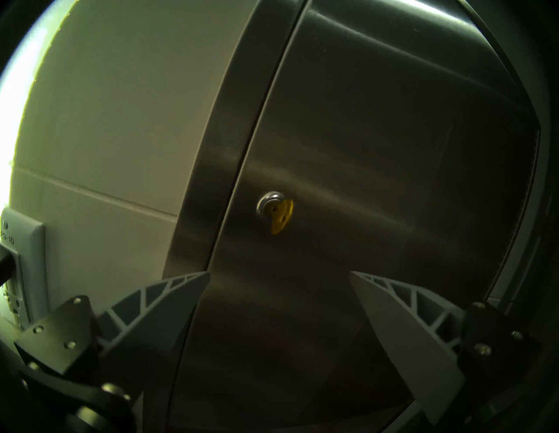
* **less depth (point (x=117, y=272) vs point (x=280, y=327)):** Point (x=117, y=272)
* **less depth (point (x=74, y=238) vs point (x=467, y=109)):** Point (x=74, y=238)
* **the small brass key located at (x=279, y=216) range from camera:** 12.9 centimeters
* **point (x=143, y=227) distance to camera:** 11.1 centimeters
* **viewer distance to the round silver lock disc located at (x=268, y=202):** 12.7 centimeters
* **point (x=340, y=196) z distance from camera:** 13.6 centimeters
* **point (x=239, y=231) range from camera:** 12.7 centimeters
